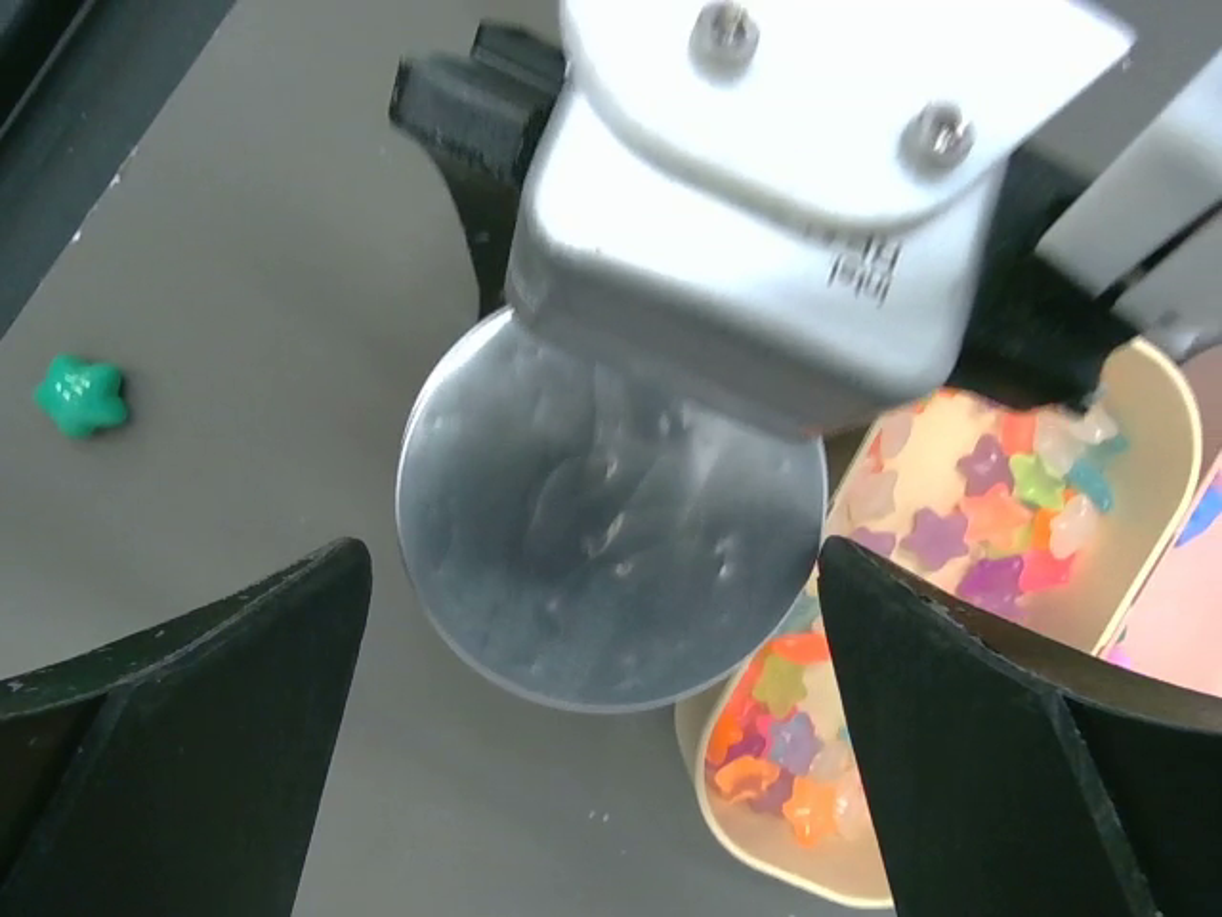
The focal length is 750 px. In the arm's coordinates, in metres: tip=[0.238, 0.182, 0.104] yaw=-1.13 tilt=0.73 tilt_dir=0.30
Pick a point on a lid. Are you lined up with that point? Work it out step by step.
Lid: at (554, 621)
Going straight down, the gripper lands at: (592, 566)
Offset right in the picture ≈ -0.008 m
Offset up in the picture ≈ -0.008 m
Picture right, in the arm's axes = (cos(yaw), sin(yaw)) = (cos(-1.13), sin(-1.13)) = (0.427, -0.904)
Picture up, in the arm's axes = (-sin(yaw), cos(yaw)) = (0.904, 0.427)
Move = offset right × picture right + offset up × picture up = -0.008 × (0.427, -0.904) + (-0.008) × (0.904, 0.427) = (-0.011, 0.004) m
Goal = tip + move = (0.238, 0.182) + (-0.011, 0.004) = (0.227, 0.186) m
Distance to move = √((-0.011)² + 0.004²) = 0.012 m
Lined up (within 0.02 m)? 0.012 < 0.02, so yes
